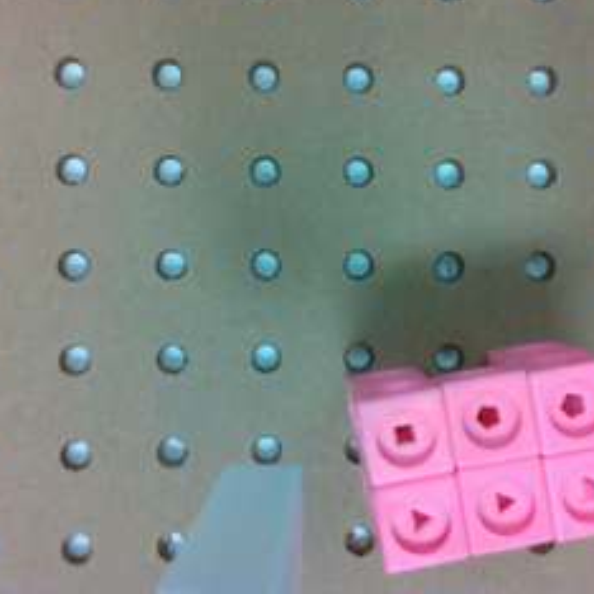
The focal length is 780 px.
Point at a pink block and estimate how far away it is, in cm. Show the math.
Pixel: (503, 498)
Edges: (499, 466), (513, 546)
Span in pixels = √((513 - 499)² + (546 - 466)²) = 81 px
Physical span ≈ 1.8 cm
Distance = focal length × physical span / span in pixels = 780 × 1.8 / 81 = 17.3 cm
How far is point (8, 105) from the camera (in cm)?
20.6
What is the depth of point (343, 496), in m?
0.213
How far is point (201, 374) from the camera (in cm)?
21.0
